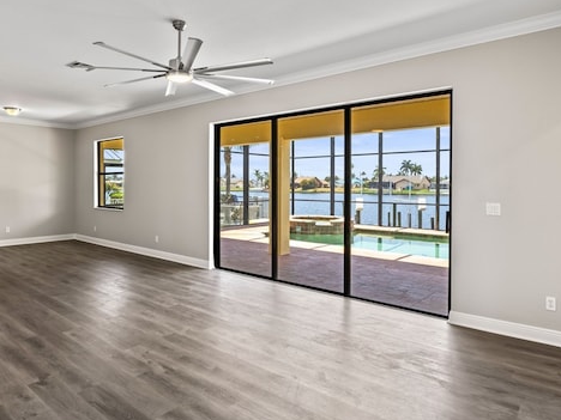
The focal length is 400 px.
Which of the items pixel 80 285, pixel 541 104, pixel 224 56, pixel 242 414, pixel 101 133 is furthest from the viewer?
pixel 101 133

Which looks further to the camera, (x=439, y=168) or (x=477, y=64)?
(x=439, y=168)

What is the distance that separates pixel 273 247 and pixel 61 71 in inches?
139

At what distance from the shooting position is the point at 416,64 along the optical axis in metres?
4.07

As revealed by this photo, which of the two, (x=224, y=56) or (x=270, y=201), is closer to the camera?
(x=224, y=56)

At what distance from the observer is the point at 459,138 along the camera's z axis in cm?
389

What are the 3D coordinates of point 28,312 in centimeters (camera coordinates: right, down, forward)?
(-257, 105, 391)

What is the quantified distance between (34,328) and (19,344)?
0.35 m

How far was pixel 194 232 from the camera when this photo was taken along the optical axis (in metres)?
6.24

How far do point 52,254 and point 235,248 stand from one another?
355 cm

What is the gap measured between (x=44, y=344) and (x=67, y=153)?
674cm

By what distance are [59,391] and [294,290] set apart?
9.82 ft

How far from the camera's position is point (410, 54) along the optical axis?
4057 mm

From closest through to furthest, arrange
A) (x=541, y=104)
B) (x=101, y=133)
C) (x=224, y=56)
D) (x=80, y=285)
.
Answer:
(x=541, y=104), (x=224, y=56), (x=80, y=285), (x=101, y=133)

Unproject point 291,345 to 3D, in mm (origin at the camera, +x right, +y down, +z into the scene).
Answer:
(85, 1107, 3334)

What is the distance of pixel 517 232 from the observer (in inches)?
143

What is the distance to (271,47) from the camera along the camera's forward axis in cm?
396

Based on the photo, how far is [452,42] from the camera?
380cm

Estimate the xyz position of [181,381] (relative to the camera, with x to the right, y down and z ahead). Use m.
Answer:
(-0.67, 1.15, 2.68)

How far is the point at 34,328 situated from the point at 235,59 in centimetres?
336

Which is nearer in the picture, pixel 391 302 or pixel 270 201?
pixel 391 302

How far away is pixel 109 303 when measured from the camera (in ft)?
14.1

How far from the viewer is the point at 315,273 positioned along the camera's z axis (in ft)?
18.4
